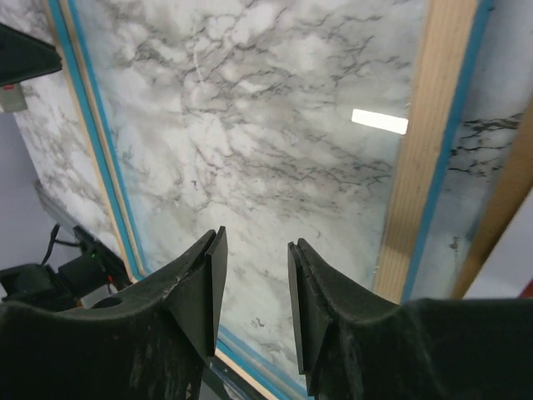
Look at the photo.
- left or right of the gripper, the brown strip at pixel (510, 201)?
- Right
